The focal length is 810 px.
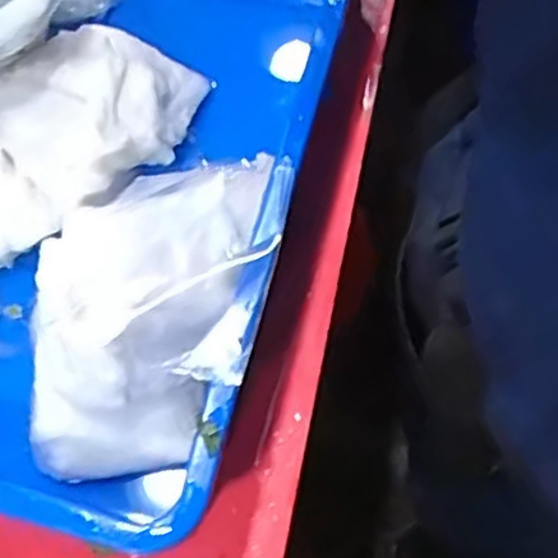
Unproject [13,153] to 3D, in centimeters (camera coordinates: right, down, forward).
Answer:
(-20.0, -9.4, 59.6)

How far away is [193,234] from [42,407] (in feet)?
0.519

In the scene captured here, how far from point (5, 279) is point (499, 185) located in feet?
1.453

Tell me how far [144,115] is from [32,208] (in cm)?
11.1

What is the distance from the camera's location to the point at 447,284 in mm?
413

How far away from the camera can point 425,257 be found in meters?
0.437

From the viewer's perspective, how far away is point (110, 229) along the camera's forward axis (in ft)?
1.724

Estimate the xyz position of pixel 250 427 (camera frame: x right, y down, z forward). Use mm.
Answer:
(-21, 108, 586)

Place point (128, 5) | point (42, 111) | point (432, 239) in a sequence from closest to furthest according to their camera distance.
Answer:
1. point (432, 239)
2. point (42, 111)
3. point (128, 5)

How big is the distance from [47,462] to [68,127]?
0.792 ft

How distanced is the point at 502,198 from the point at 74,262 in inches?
12.95

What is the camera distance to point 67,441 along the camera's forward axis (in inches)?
20.98

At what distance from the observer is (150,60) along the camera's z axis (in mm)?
646

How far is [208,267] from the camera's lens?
0.498 metres

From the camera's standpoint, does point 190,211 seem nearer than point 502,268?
No

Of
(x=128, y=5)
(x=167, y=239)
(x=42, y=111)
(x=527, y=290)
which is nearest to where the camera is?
(x=527, y=290)

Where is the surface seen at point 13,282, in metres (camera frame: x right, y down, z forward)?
(-0.206, 0.003, 0.615)

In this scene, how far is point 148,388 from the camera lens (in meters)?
0.526

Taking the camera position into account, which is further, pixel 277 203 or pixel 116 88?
pixel 116 88

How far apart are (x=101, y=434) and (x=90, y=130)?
0.725 feet

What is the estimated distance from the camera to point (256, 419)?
58.9cm

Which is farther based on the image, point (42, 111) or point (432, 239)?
point (42, 111)

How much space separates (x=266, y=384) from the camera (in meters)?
0.597
